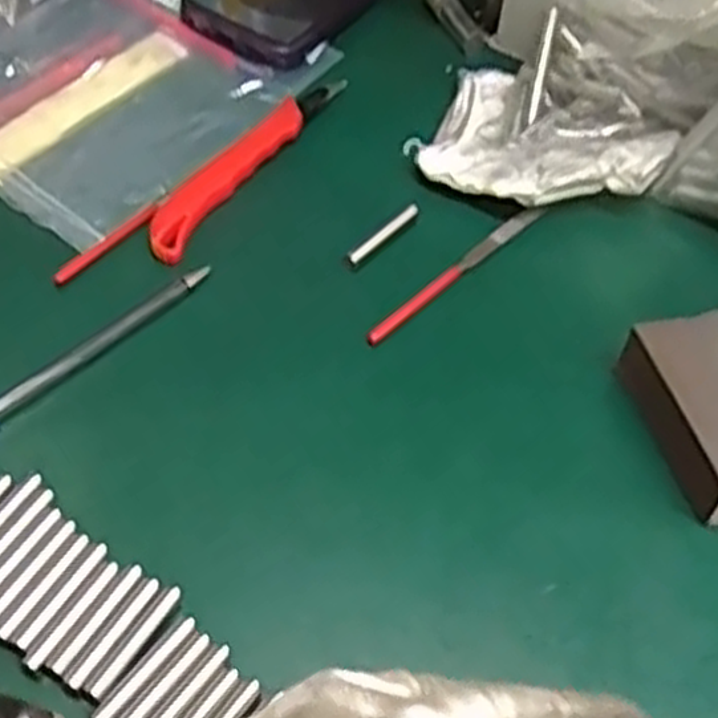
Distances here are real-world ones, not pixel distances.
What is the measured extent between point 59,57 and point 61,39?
0.016 m

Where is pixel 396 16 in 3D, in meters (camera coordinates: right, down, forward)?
(0.019, -0.197, 0.608)

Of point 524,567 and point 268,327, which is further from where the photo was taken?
point 268,327

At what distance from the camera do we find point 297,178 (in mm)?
497

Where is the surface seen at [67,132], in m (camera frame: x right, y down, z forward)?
(-0.154, -0.120, 0.523)

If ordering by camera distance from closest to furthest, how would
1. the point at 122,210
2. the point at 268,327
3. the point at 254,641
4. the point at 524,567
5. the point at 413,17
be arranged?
1. the point at 254,641
2. the point at 524,567
3. the point at 268,327
4. the point at 122,210
5. the point at 413,17

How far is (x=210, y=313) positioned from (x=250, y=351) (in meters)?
0.028

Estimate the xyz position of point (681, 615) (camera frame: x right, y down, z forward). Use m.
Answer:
(0.113, 0.091, 0.357)

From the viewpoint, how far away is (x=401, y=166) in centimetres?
51.1

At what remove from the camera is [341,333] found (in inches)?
17.08

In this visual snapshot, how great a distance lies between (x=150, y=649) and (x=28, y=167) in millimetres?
281

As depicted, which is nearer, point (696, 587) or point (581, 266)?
point (696, 587)

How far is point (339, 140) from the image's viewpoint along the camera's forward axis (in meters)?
0.522

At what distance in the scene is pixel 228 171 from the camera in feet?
1.602

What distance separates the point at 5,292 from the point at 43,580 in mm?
154

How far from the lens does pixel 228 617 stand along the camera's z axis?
1.096 feet

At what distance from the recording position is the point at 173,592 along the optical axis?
338 millimetres

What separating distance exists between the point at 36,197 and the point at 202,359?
130mm

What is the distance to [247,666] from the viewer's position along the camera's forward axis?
321mm

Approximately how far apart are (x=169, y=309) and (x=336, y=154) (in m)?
0.131

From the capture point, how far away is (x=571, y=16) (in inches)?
21.29

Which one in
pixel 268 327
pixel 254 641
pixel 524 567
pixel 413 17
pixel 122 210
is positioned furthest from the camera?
pixel 413 17
